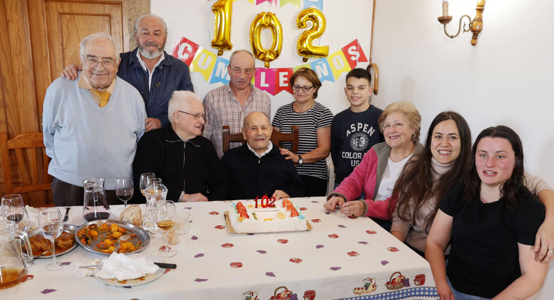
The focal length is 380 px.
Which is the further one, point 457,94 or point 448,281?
point 457,94

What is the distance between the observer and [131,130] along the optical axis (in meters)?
2.49

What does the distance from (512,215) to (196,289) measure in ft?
4.23

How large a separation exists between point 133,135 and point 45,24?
6.14 feet

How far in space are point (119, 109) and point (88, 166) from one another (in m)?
0.40

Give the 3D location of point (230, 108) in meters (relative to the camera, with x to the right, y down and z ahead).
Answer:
(-0.39, -0.35, 3.22)

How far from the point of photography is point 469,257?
5.52 feet

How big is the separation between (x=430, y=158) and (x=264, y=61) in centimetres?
237

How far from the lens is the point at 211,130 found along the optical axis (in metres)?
3.25

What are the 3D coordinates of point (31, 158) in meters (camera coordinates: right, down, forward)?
(-1.96, 0.06, 3.06)

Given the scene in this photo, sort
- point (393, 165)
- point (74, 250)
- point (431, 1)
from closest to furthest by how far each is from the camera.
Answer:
point (74, 250)
point (393, 165)
point (431, 1)

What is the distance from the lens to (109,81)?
7.94 ft

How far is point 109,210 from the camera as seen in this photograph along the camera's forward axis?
1.81 m

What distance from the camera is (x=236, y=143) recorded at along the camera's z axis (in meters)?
3.22

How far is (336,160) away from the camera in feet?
10.8

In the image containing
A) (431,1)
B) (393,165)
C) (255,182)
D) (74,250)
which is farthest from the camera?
(431,1)

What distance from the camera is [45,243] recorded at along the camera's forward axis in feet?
4.81

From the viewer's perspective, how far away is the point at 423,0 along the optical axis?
3309 millimetres

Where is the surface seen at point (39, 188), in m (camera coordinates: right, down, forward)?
(-1.98, 0.32, 3.19)

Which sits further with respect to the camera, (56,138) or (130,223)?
(56,138)

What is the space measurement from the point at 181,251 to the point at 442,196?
128cm

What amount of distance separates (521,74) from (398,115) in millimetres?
816

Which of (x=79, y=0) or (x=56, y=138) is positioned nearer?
(x=56, y=138)
